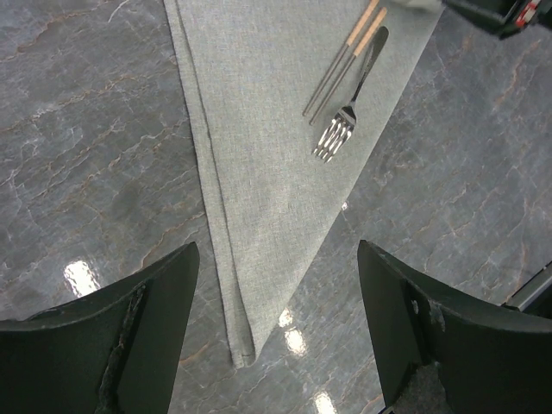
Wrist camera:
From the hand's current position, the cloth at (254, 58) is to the left.
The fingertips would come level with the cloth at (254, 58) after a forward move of 10.0 in.
